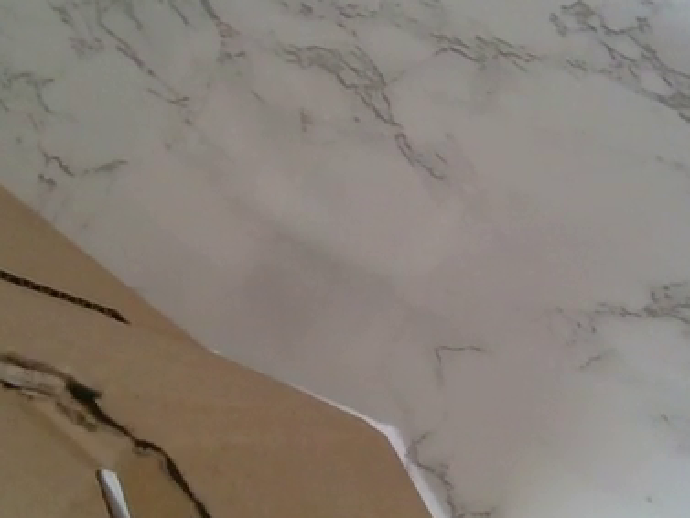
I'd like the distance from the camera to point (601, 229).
0.203 meters
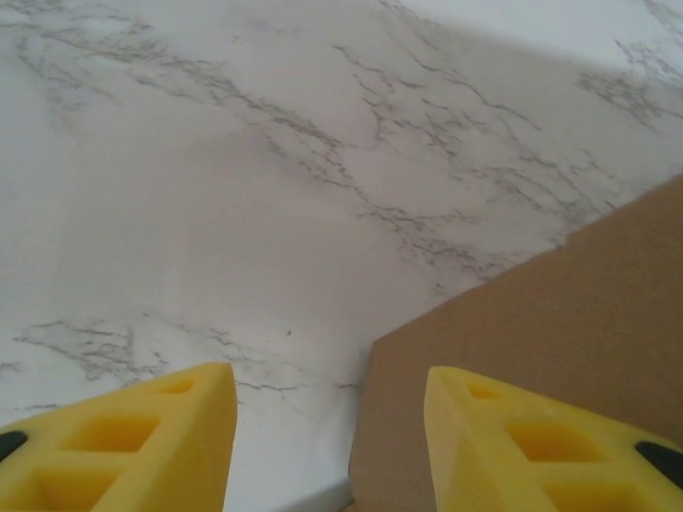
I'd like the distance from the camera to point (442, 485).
0.085 meters
